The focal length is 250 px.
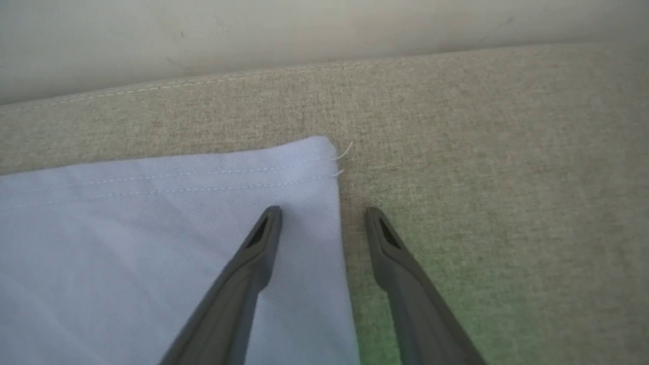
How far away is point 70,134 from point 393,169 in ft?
0.62

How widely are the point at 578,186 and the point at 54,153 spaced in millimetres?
286

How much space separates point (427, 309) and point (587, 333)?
0.300 ft

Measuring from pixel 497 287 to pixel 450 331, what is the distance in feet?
0.20

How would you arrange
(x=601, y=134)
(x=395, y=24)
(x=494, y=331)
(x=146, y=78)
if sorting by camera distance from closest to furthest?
(x=494, y=331)
(x=601, y=134)
(x=395, y=24)
(x=146, y=78)

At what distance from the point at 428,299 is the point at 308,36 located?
0.20 metres

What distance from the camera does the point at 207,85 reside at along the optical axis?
0.15 meters

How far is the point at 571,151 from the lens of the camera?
0.402ft

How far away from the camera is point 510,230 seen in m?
0.11

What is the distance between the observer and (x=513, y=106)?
13.2 cm

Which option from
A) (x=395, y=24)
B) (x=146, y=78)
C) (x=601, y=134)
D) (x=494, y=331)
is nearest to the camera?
(x=494, y=331)

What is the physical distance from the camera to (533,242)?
0.362 feet

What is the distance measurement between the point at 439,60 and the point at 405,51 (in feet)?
0.29

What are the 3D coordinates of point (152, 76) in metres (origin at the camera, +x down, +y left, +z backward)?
(-0.098, 0.158, -0.229)

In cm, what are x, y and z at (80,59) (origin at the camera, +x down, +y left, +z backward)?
(-10.1, 20.0, -19.8)

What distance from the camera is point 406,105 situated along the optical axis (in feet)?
0.45

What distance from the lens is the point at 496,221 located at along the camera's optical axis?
0.375ft

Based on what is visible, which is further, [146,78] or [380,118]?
[146,78]

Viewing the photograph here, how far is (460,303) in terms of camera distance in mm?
104

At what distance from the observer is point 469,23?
19.3 centimetres

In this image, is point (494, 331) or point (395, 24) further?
point (395, 24)

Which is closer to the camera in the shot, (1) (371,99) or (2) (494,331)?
(2) (494,331)

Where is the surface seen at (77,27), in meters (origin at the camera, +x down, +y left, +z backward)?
(-0.108, 0.173, -0.167)
